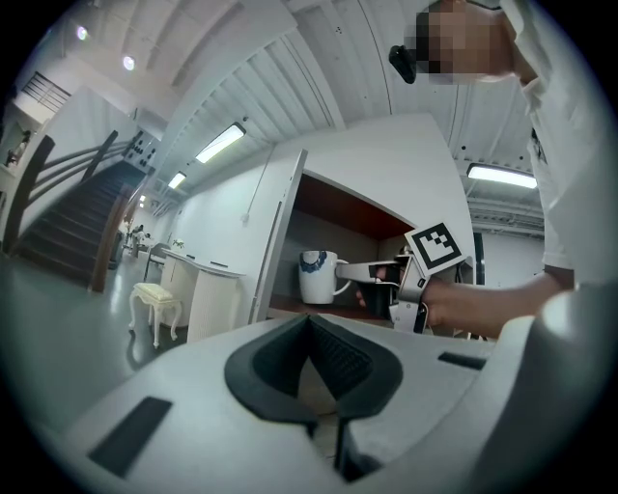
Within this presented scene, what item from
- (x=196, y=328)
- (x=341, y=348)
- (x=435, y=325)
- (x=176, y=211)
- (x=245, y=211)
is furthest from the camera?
(x=176, y=211)

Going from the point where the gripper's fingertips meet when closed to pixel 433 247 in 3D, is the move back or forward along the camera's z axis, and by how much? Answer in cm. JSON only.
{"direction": "forward", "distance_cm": 4.0}

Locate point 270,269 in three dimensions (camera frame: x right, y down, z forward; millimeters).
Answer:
(-48, 32, 180)

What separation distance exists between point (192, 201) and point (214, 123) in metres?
2.31

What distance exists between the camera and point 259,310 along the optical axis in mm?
165

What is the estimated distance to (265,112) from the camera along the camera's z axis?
1448 mm

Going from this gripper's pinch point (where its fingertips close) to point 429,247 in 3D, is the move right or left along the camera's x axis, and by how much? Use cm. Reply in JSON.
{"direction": "right", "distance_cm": 14.4}

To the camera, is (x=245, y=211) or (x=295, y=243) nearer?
(x=295, y=243)

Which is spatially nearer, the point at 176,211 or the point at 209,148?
the point at 209,148

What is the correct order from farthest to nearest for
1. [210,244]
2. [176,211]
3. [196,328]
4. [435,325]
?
[176,211] > [210,244] > [196,328] > [435,325]

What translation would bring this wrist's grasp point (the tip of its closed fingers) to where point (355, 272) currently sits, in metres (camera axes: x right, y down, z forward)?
(0.067, -0.009, 0.111)

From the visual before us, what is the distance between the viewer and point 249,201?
170.5 centimetres

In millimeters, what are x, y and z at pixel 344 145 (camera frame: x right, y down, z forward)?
(364, -1011, 1293)

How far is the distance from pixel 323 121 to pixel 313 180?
193.5cm

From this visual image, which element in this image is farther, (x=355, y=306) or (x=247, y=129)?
(x=247, y=129)

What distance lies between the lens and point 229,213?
184.1 cm

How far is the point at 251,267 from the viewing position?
51.80 inches

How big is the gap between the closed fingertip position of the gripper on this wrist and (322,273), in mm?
144

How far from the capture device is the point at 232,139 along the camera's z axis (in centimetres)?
151.1

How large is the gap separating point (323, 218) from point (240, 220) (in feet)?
5.10

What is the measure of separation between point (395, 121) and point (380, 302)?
1.82 metres

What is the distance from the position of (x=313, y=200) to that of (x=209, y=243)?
2144 millimetres

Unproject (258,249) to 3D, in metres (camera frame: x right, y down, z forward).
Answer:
(-0.479, 0.049, 1.348)

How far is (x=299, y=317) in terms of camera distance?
10.0 centimetres

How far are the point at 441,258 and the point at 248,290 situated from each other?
4.500 ft

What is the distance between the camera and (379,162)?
3.431 feet

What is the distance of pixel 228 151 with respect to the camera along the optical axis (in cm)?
218.4
